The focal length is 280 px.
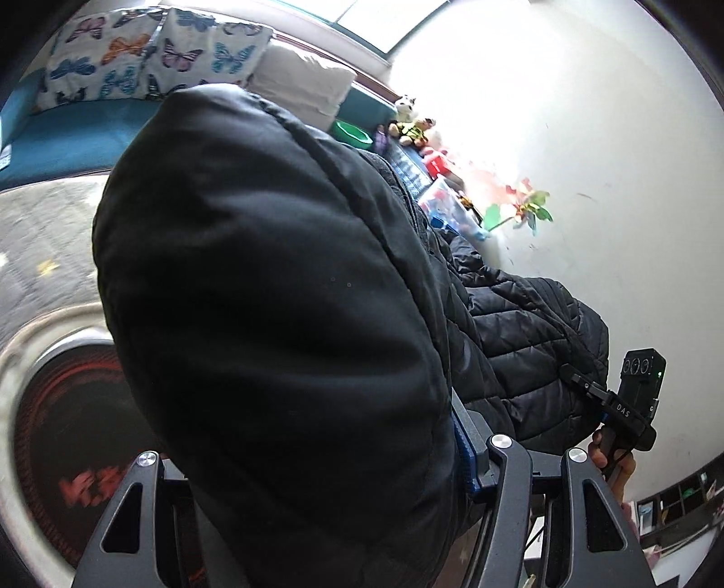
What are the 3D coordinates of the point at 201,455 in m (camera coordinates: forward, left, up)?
(0.050, 0.037, -0.033)

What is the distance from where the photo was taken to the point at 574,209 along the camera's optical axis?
4.458ft

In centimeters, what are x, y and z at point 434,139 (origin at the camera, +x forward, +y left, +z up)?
(188.8, -59.9, 143.0)

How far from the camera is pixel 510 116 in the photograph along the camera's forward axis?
4.794 ft

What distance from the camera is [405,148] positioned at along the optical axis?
178.1 centimetres

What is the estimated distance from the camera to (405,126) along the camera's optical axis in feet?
5.913

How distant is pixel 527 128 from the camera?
1.414m

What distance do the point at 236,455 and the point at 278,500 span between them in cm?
1.6

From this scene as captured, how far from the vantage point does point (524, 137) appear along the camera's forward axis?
4.760ft

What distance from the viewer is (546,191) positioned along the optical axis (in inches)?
57.77

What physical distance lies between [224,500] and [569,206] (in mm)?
2106

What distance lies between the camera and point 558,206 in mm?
1436

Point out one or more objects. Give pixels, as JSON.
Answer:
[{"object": "black quilted puffer jacket", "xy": [280, 281]}, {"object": "round table", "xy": [54, 406]}]
